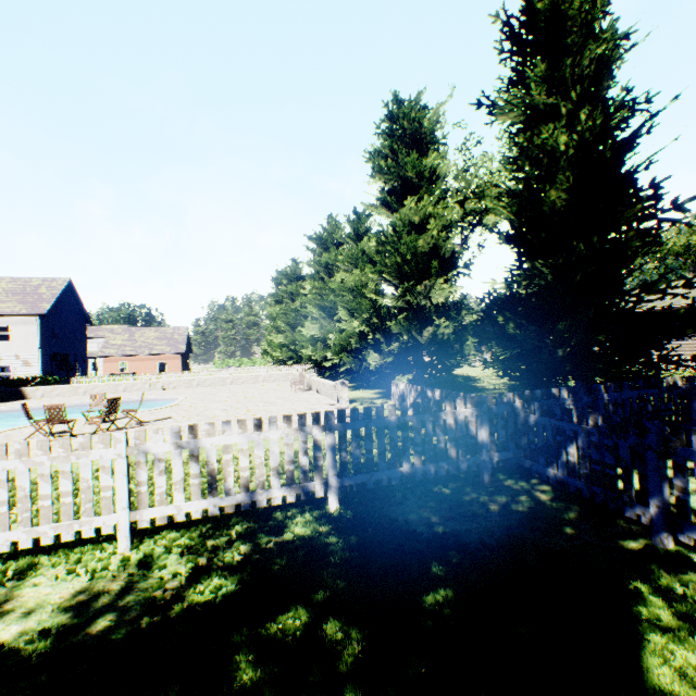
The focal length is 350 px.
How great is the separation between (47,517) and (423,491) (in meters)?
4.96

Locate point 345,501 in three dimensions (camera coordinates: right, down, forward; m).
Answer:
(-0.04, 2.33, 5.26)

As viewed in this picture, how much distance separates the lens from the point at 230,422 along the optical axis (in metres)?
4.73

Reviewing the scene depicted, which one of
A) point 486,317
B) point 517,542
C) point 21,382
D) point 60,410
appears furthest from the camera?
point 21,382

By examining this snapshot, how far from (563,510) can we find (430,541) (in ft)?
6.85

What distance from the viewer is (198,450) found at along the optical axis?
4605 millimetres

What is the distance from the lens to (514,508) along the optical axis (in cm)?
490

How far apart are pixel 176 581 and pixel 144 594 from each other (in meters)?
0.30

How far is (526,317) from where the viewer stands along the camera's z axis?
878cm

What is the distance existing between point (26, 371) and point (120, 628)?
3871 centimetres

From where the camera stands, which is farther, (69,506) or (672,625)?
(69,506)

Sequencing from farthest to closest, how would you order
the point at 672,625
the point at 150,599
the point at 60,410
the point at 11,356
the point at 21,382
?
the point at 11,356, the point at 21,382, the point at 60,410, the point at 150,599, the point at 672,625

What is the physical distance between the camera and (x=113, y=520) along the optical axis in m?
4.27

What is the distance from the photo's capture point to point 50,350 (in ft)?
108

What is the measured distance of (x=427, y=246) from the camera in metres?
14.6

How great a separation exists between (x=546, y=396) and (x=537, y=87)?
25.6 ft

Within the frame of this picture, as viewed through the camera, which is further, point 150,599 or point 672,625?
point 150,599

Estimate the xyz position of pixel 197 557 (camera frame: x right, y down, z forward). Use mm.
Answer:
(-1711, 2378, 3953)

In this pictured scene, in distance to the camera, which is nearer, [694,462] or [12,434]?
[694,462]

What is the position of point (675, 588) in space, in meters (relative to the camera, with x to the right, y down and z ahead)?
(2.94, 2.16, 3.12)

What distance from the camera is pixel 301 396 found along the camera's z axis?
1850 cm

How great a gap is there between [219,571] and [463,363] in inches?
465

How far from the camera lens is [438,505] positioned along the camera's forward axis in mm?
5109
